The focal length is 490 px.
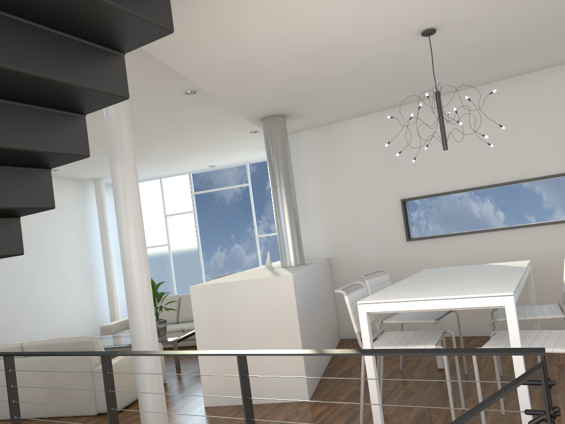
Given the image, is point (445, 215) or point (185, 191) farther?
point (185, 191)

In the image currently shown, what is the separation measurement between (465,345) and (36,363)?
11.2ft

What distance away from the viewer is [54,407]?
11.9 ft

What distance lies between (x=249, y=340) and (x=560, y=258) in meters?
2.68

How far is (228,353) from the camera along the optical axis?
169cm

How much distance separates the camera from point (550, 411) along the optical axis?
1116 mm

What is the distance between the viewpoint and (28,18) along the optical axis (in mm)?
1458

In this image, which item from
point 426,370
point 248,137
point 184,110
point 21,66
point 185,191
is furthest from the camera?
point 185,191

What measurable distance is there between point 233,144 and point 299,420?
13.7 ft

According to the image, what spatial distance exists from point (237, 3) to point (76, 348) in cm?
273

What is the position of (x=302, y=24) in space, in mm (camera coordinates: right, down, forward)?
(104, -1065, 2597)

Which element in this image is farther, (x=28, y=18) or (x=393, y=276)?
(x=393, y=276)

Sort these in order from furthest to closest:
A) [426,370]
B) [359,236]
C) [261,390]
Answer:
1. [359,236]
2. [426,370]
3. [261,390]

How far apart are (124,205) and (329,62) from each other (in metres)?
1.60

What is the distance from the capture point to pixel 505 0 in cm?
264

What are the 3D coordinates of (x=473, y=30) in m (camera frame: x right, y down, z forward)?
(1.17, -1.19, 3.00)

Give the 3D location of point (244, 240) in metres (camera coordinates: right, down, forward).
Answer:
(-0.63, 0.26, 8.01)

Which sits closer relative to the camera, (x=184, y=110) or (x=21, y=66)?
(x=21, y=66)

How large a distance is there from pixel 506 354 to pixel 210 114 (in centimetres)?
402

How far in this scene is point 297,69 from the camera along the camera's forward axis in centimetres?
328

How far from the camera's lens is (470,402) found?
2845 mm

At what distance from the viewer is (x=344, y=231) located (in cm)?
499

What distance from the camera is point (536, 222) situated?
4205 mm
